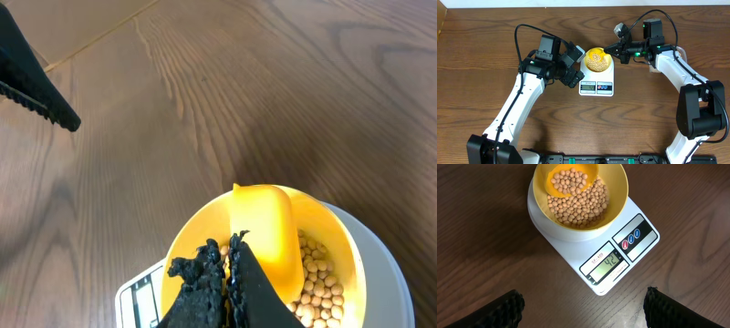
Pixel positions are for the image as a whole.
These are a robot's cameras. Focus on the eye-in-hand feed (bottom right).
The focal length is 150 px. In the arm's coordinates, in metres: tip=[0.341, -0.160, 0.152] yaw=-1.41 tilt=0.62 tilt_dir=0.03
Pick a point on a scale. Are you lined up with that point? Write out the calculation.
Scale: pixel (638, 236)
Spot straight below the gripper: (575, 280)
Offset right in the picture ≈ 0.105 m
Offset up in the picture ≈ 0.075 m
Picture right, in the arm's axes = (cos(yaw), sin(yaw)) = (cos(-1.41), sin(-1.41)) = (0.160, -0.987)
Picture up, in the arm's axes = (-sin(yaw), cos(yaw)) = (0.987, 0.160)
Move = offset right · picture right + offset up · picture up = 0.105 · (0.160, -0.987) + 0.075 · (0.987, 0.160) = (0.091, -0.092) m
New position = tip + move = (0.341, -0.160) + (0.091, -0.092) = (0.432, -0.252) m
Distance to move = √(0.091² + (-0.092)²) = 0.129 m
Lined up (within 0.02 m)? 0.129 ≥ 0.02, so no
